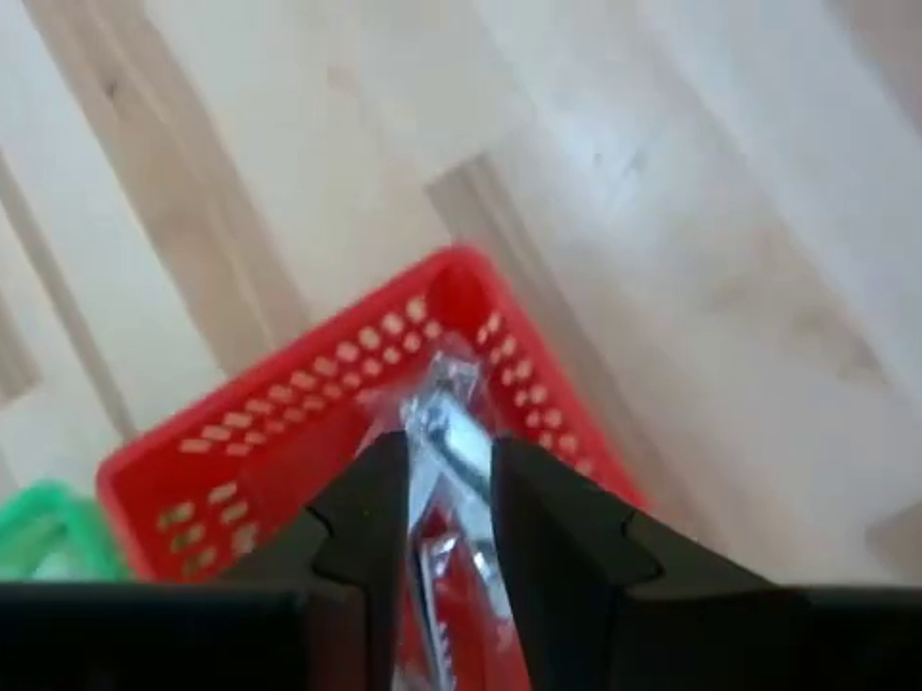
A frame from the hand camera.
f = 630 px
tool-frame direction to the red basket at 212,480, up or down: Down
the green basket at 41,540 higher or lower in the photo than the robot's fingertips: Lower
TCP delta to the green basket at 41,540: Left by 0.10 metres, down by 0.05 metres, forward by 0.04 metres
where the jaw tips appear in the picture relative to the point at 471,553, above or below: Above
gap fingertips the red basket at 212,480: 0.10 metres
